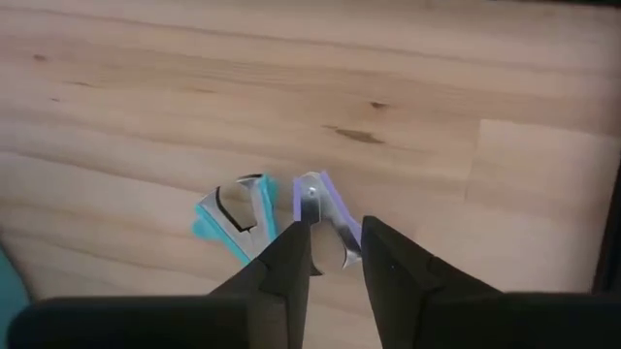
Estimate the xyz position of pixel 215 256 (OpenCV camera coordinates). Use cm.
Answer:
(-5.7, 4.9, 19.4)

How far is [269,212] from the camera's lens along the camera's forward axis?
6.63 inches

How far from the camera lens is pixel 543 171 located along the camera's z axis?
165 mm

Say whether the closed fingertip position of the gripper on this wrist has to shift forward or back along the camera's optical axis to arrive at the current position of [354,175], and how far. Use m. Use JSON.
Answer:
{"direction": "forward", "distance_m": 0.071}

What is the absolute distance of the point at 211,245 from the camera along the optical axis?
194 millimetres

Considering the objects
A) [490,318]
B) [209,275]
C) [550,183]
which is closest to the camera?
[490,318]

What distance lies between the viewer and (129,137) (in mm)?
200

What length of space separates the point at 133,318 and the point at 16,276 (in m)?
0.25

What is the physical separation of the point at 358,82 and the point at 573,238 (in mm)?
142

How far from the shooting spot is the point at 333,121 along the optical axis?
0.593 feet

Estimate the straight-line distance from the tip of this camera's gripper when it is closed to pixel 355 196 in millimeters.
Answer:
74

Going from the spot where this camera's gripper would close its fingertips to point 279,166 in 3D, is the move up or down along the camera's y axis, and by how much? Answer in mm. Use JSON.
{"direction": "up", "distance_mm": 25}

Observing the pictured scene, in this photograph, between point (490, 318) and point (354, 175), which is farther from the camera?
point (354, 175)

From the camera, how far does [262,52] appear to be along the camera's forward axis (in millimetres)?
185

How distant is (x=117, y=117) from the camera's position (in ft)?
0.66

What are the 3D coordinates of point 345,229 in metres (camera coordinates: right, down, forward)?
(0.021, 0.029, 0.172)

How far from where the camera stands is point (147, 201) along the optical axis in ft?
0.66

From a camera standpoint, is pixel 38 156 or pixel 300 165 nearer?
pixel 300 165

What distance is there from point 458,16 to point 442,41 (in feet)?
0.05

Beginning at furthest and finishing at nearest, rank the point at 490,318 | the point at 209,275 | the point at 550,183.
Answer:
the point at 209,275 → the point at 550,183 → the point at 490,318

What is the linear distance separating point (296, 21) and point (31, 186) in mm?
208

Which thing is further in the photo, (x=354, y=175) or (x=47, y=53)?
(x=47, y=53)

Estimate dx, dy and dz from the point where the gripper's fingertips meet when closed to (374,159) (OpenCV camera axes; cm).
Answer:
(2.7, -2.8, 6.9)

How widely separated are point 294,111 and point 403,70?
0.07 metres

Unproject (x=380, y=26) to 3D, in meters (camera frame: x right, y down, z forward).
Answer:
(0.041, -0.084, 0.175)

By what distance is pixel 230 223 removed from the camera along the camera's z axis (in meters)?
0.17
